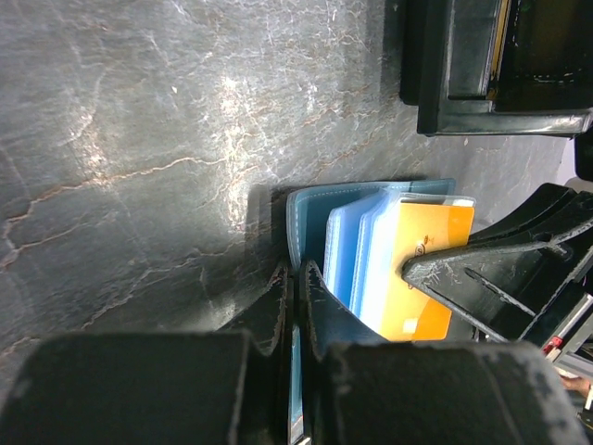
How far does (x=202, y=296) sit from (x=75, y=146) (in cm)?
6.2

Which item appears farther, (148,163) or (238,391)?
(148,163)

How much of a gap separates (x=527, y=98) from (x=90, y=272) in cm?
17.5

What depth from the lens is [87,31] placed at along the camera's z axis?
0.08 m

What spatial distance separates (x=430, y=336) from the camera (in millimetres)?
223

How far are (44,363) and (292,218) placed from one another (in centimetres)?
11.1

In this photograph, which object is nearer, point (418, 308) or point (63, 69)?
point (63, 69)

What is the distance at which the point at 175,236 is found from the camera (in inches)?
4.40

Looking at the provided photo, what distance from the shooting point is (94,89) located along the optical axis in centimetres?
8.6

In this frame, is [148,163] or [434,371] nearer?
[434,371]

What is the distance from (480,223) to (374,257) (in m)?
0.22

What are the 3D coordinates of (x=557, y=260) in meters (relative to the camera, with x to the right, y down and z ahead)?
(0.147, 0.022, 0.207)

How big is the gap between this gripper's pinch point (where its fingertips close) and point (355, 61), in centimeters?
9.1

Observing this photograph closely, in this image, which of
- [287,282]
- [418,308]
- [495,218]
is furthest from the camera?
[495,218]

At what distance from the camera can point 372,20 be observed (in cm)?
15.4

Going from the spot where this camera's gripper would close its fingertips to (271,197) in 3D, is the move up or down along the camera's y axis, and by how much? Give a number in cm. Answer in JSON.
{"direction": "up", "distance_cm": 3.0}

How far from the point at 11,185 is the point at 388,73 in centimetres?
15.4

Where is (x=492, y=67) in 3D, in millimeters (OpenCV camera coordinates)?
(78, -64, 148)

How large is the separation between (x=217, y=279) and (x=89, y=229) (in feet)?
0.15

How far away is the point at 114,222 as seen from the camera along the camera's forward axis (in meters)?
0.10

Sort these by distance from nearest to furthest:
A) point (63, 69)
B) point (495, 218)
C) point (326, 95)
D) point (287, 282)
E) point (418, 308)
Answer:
point (63, 69) → point (287, 282) → point (326, 95) → point (418, 308) → point (495, 218)

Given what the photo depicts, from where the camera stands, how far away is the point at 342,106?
154 mm

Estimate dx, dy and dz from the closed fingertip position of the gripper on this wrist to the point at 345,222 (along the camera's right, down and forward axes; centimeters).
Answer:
(2.0, -2.0, 0.5)

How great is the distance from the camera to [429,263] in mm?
199

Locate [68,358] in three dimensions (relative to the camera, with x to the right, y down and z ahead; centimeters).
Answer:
(-2.1, 1.2, 3.2)

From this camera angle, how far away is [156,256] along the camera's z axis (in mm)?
109

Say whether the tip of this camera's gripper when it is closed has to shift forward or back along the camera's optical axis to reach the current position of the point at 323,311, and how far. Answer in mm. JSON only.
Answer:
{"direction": "back", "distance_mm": 57}
